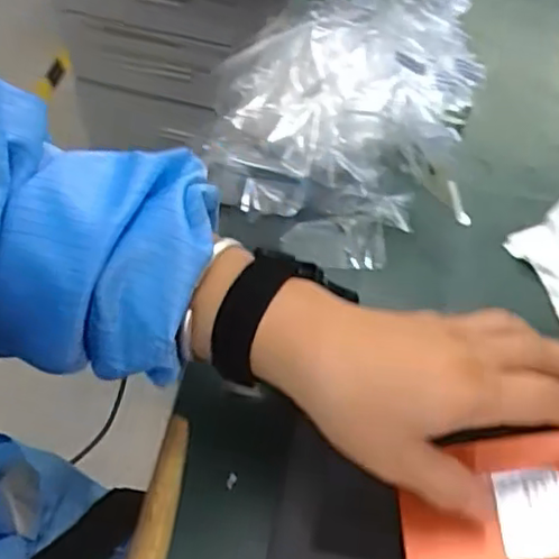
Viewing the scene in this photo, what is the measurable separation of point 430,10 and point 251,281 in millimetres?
273

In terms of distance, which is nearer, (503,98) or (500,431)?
(500,431)

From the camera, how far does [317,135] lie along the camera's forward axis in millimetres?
487

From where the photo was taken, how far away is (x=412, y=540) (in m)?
0.352

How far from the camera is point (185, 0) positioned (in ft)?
2.898

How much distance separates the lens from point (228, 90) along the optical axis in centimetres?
54.0

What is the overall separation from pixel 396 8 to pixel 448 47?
51 mm

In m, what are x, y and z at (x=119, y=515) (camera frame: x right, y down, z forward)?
(-0.117, 0.175, 0.566)

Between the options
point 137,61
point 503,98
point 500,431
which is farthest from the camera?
point 137,61

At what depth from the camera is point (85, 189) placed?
336mm

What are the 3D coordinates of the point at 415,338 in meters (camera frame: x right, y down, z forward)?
(0.066, 0.027, 0.336)

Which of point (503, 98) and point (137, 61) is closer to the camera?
point (503, 98)

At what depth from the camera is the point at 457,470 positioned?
0.337 meters

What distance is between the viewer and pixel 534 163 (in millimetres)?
525

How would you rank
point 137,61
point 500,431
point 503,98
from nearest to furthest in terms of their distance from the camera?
point 500,431, point 503,98, point 137,61

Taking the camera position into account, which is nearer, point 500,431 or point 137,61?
point 500,431

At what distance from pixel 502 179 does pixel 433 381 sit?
26.0 centimetres

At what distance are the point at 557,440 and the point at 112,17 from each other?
0.822 m

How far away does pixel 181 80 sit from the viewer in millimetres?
1017

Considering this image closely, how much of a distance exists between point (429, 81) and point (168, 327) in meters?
0.291

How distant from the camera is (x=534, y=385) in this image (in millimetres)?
335

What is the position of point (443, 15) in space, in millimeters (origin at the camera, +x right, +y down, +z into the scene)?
(122, -197, 496)

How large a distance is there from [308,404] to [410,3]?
325 millimetres
